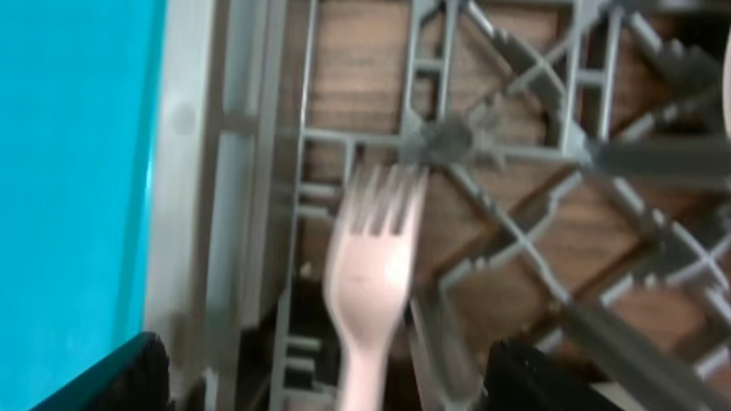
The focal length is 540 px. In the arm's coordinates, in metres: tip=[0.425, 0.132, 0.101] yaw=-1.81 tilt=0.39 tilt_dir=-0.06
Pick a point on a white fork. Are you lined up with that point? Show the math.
White fork: pixel (365, 283)
Going straight down, the gripper lands at: (339, 294)
Offset right in the image ≈ 0.007 m
Offset up in the image ≈ 0.003 m
Image right, in the arm's axes = (cos(yaw), sin(yaw)) = (cos(-1.81), sin(-1.81)) = (-0.237, -0.972)
Image up, in the arm's axes = (-sin(yaw), cos(yaw)) = (0.972, -0.237)
Move = offset right × image right + offset up × image up = 0.007 × (-0.237, -0.972) + 0.003 × (0.972, -0.237) = (0.001, -0.008) m
Target = tip + move = (0.425, 0.132) + (0.001, -0.008) = (0.426, 0.124) m
Distance to move = √(0.001² + (-0.008)²) = 0.008 m
Lined up (within 0.02 m)? 0.008 < 0.02, so yes
